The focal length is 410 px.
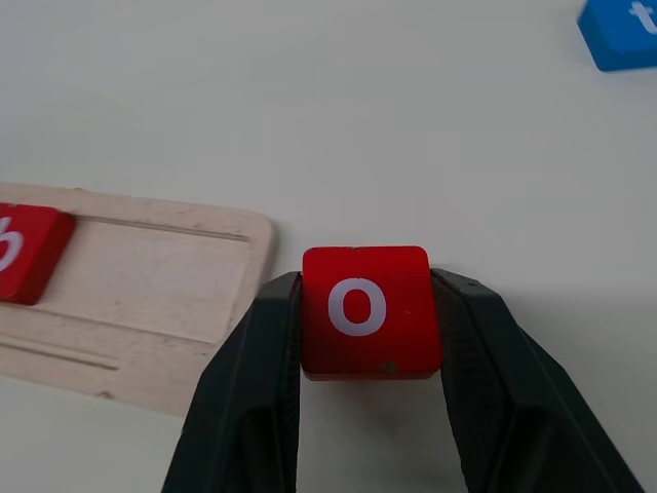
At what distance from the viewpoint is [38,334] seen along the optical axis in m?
0.120

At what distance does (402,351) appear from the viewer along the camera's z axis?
3.40 inches

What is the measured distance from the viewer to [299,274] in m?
0.096

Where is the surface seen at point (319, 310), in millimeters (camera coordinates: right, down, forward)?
(-1, 15, 91)

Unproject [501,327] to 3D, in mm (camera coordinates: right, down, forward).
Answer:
(31, 14, 69)

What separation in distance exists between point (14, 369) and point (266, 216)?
0.087 metres

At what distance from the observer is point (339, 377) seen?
0.291 feet

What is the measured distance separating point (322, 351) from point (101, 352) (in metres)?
0.071

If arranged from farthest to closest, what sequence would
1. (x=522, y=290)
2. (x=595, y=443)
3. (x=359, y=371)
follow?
(x=522, y=290) > (x=359, y=371) > (x=595, y=443)

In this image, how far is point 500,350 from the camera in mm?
66

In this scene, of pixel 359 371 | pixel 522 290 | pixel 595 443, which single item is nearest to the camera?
pixel 595 443

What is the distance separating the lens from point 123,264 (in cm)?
13.0

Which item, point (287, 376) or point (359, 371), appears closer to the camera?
point (287, 376)

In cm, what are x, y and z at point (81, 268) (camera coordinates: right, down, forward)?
(-7.8, 0.7, 13.0)

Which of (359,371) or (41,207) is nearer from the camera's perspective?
(359,371)

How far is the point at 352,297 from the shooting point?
91 millimetres

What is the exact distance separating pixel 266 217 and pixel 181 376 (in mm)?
55

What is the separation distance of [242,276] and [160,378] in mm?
37

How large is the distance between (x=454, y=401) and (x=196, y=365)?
0.230 feet

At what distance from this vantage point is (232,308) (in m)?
0.120

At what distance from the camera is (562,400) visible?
0.061 m

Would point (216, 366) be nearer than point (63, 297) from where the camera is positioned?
Yes

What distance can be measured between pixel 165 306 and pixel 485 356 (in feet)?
0.306
